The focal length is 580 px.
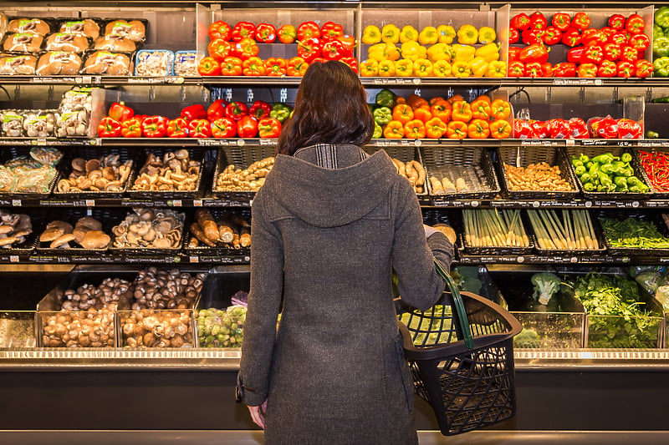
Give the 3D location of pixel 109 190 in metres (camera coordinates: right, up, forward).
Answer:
(-1.41, 0.20, 3.63)

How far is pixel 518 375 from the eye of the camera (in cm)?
327

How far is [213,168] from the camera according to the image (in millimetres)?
4113

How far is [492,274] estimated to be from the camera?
4.16 meters

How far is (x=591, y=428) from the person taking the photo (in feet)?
10.8

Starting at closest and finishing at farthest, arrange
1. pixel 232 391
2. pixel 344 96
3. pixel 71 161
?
pixel 344 96 < pixel 232 391 < pixel 71 161

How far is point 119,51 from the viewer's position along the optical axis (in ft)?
12.8

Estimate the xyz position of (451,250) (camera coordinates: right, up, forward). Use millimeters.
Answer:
(381, -90, 1875)

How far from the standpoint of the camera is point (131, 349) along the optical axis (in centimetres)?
338

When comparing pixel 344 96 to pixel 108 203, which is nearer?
pixel 344 96

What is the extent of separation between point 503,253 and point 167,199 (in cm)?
214

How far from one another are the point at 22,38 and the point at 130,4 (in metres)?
0.75

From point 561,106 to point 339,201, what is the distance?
124 inches

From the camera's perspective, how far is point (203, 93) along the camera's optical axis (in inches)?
165

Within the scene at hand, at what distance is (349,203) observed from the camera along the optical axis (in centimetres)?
158

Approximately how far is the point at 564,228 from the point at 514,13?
1.56 m

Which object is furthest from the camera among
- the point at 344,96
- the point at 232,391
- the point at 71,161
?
the point at 71,161

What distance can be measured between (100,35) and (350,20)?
1.74 metres

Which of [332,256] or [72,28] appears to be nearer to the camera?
[332,256]

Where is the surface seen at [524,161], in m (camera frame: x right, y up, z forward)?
(1.36, 0.44, 4.12)

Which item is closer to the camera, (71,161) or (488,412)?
(488,412)

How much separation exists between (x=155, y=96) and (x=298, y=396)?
124 inches

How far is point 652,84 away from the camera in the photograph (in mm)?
3600
